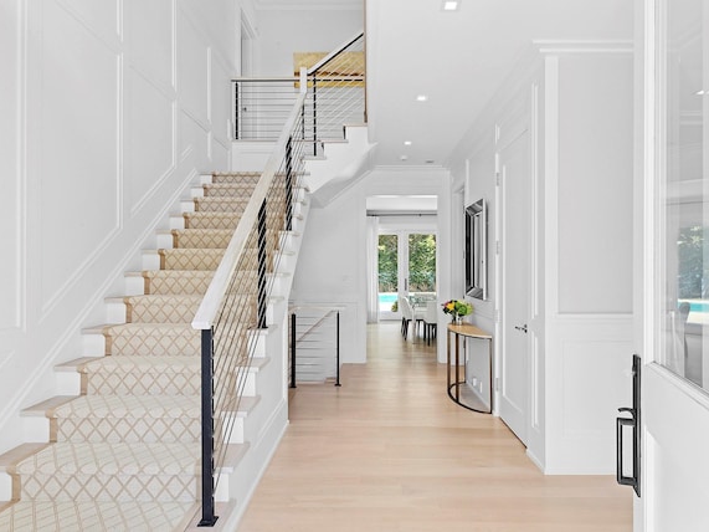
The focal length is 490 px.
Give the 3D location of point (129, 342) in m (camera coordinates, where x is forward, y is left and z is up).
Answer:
(3.10, 1.41, -0.48)

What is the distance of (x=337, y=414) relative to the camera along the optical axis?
436 cm

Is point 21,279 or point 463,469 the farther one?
point 463,469

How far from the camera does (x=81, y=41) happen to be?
3104 mm

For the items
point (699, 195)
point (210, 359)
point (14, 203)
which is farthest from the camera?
point (14, 203)

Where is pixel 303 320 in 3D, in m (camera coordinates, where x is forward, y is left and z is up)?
(6.84, 0.71, -0.76)

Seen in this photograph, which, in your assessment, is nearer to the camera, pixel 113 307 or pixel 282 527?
pixel 282 527

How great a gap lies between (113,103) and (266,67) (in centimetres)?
444

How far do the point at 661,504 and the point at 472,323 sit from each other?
4.45m

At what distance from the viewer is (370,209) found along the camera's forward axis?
12042mm

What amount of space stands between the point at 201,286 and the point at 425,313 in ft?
20.2

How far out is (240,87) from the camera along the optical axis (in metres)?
6.39

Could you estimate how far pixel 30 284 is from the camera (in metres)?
2.59

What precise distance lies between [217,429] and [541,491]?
1893 millimetres

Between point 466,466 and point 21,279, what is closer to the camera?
point 21,279

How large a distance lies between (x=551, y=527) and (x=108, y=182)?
3.44 m

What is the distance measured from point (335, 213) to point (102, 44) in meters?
3.94

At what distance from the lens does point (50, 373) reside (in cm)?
275

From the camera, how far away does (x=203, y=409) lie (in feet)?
6.88

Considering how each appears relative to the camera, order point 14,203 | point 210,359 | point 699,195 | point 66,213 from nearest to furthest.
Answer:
point 699,195
point 210,359
point 14,203
point 66,213

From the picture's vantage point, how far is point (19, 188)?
252cm

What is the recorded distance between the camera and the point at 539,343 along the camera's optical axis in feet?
10.5

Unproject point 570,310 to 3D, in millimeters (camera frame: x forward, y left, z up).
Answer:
(3090, -1379, -282)
